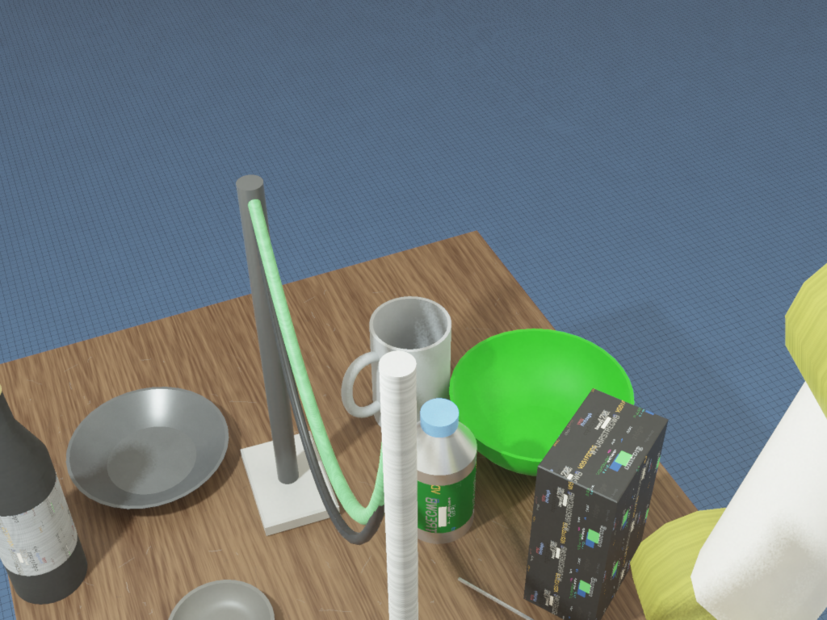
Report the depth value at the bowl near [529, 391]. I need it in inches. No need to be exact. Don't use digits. Forty-one inches.
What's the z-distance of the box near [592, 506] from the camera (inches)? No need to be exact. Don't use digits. Thirty inches.
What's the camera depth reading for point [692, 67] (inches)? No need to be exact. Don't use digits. One hundred nine inches.
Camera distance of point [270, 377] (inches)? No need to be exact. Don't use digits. Thirty-four inches.
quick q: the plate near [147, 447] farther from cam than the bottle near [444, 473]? Yes.
